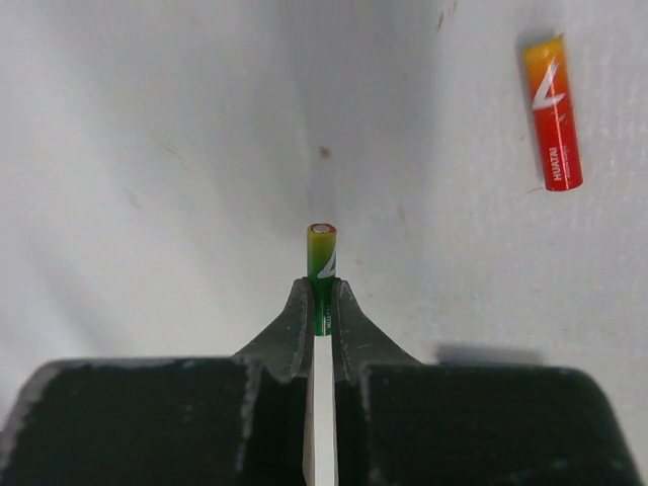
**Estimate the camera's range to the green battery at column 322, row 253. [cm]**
13 centimetres.

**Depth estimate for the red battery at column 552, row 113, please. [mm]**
111 millimetres.

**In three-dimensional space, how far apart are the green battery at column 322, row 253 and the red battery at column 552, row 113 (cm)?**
8 centimetres.

